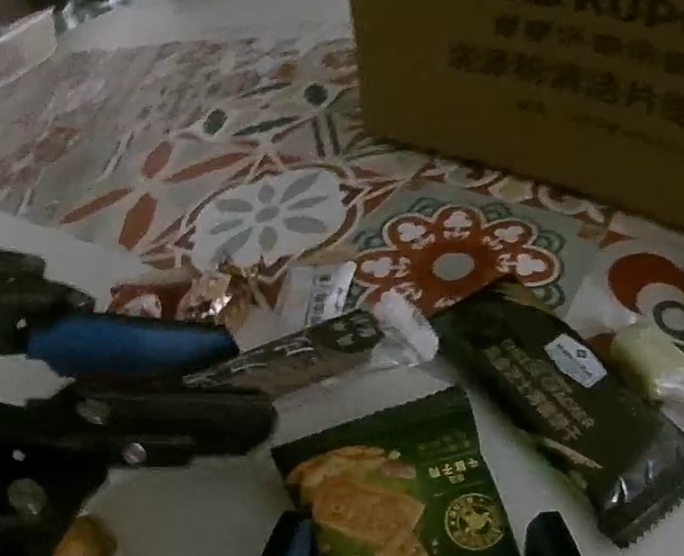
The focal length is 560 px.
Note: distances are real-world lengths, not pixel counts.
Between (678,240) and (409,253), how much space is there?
0.11 metres

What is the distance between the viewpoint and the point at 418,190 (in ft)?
0.79

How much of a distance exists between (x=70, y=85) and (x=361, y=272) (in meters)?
0.52

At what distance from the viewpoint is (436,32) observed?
0.21 metres

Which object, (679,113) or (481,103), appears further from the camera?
(481,103)

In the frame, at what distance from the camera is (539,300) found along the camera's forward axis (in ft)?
0.53

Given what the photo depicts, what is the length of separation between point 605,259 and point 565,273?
0.74 inches

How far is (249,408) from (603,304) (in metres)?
0.12

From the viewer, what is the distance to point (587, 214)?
0.21m

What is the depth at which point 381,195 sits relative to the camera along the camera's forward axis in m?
0.24

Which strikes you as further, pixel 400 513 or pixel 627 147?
pixel 627 147

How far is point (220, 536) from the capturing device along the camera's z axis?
0.437 ft

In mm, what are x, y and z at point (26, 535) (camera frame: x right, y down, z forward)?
(-52, 38, 71)

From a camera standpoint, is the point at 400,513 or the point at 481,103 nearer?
the point at 400,513

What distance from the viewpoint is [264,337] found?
0.610ft

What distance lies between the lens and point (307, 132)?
30.6cm

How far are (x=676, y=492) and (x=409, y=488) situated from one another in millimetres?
71

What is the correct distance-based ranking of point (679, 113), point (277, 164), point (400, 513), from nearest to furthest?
point (400, 513) < point (679, 113) < point (277, 164)

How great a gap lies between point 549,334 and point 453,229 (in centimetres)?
7.5

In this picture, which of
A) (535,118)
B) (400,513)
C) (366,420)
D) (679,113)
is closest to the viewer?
(400,513)

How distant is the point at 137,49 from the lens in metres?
0.60

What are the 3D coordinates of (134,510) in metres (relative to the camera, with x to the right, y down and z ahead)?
(-0.062, 0.064, 0.143)

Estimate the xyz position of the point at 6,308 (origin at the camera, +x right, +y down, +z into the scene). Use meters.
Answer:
(-0.088, 0.004, 0.126)
